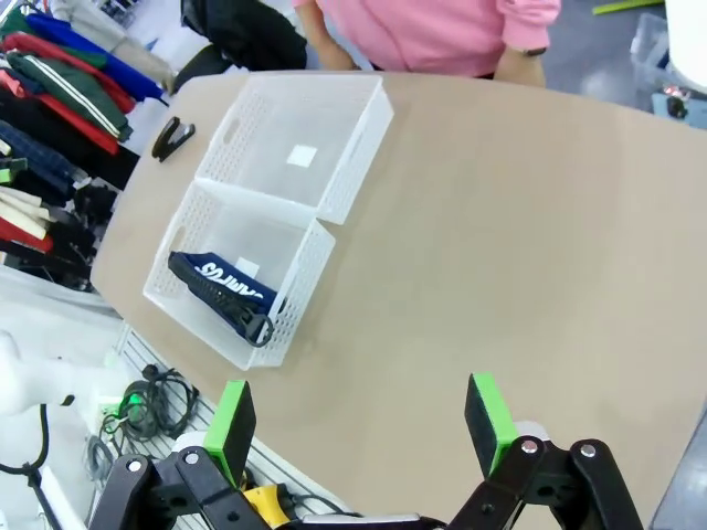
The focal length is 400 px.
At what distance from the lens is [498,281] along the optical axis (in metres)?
0.434

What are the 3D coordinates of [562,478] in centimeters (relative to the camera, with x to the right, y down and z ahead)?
(5.5, 5.4, 8.6)

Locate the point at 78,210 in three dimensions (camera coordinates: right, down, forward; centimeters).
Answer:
(-249.1, -56.9, 302.1)

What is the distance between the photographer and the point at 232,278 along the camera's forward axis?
0.594m

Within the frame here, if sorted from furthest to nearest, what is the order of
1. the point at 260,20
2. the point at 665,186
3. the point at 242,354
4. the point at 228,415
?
the point at 260,20, the point at 242,354, the point at 665,186, the point at 228,415

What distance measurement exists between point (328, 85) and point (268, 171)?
179mm

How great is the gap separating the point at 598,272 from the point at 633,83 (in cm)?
146.7

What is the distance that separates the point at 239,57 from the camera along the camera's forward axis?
73.81 inches

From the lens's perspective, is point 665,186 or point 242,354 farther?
point 242,354

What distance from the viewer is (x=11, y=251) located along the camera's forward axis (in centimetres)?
171.4

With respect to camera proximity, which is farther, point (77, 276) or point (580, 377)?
point (77, 276)

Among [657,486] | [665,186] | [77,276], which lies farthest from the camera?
[77,276]

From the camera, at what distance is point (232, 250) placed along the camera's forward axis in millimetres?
643

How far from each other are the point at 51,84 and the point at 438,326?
1.889 m

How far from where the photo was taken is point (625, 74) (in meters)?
1.263

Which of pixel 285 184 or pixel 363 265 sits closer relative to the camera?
pixel 363 265

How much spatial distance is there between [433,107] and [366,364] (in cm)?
37.2

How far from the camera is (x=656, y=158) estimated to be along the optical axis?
0.373m

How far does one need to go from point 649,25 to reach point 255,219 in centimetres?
177.4

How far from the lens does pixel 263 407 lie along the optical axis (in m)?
0.532

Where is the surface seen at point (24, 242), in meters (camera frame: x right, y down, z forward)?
(-1.742, -0.163, 1.614)

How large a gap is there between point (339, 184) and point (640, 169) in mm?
381

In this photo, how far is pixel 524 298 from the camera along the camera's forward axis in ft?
1.361
